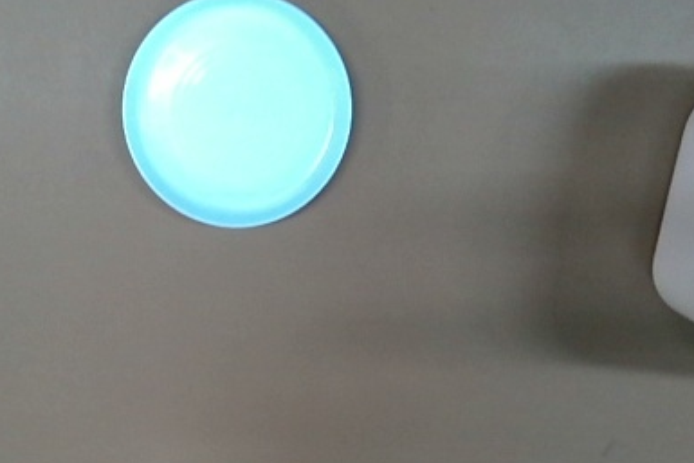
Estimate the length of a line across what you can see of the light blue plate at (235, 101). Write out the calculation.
Real size ≈ 18.5 cm
Opposite edges: (123, 108), (350, 108)
Size in the image = 350 - 123 = 227 px
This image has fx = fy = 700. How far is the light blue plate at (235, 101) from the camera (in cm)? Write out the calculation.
Depth = focal length * real size / size in the image = 700 * 18.5 / 227 = 57.0 cm
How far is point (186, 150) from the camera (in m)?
0.585
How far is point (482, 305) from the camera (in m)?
0.613
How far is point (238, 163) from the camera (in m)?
0.587
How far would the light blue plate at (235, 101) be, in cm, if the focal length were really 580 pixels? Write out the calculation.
Depth = focal length * real size / size in the image = 580 * 18.5 / 227 = 47.3 cm
